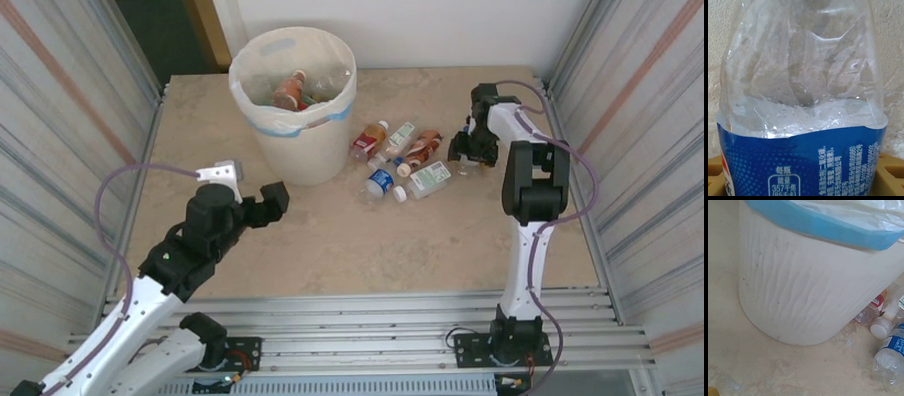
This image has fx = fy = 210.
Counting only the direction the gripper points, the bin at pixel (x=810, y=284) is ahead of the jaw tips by 5.8 in.
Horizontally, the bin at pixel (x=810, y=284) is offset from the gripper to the left.
